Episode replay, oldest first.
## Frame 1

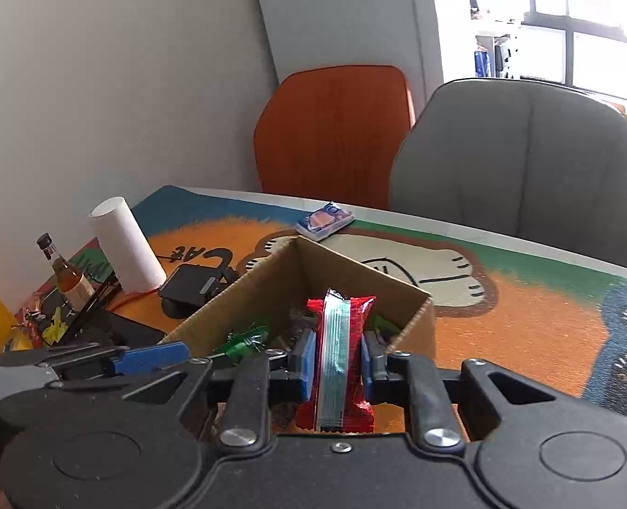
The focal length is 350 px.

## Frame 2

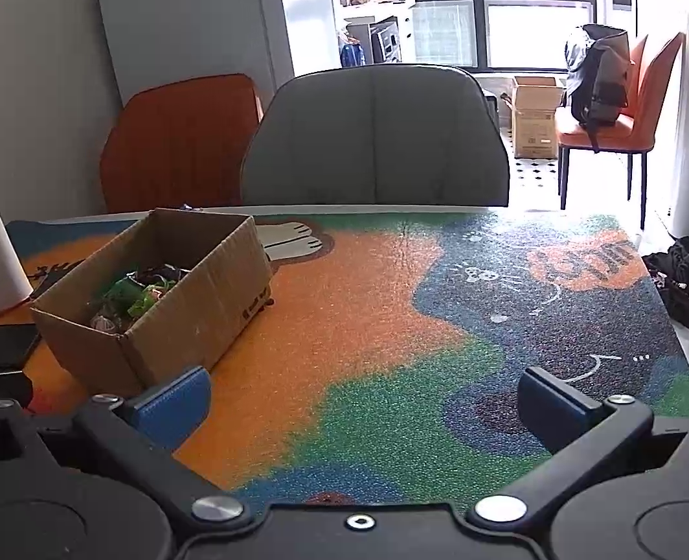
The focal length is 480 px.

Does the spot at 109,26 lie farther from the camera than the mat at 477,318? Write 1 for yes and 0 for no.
1
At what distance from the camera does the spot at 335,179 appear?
84.5 centimeters.
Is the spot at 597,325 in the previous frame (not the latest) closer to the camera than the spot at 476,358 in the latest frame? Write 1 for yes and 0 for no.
1
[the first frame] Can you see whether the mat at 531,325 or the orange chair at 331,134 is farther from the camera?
The orange chair.
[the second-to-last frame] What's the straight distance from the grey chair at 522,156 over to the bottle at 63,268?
77.6 centimeters.
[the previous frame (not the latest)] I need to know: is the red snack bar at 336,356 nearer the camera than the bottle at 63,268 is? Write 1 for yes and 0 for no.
1
